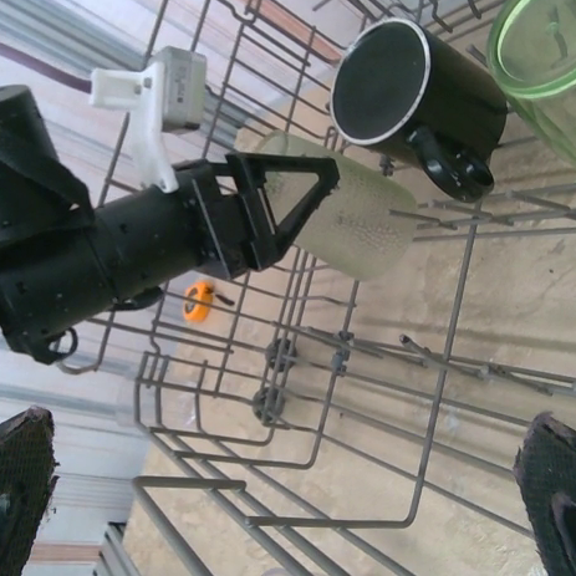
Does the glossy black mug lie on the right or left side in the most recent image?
right

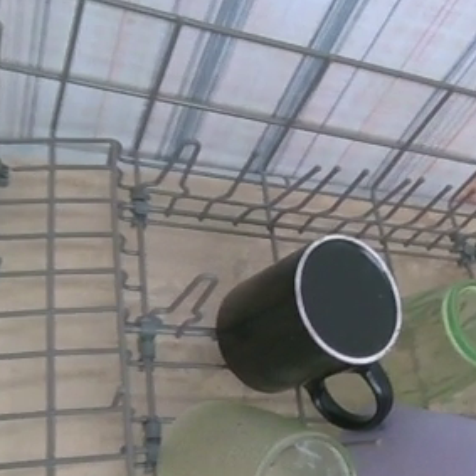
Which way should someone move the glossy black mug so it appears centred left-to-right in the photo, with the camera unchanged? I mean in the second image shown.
left

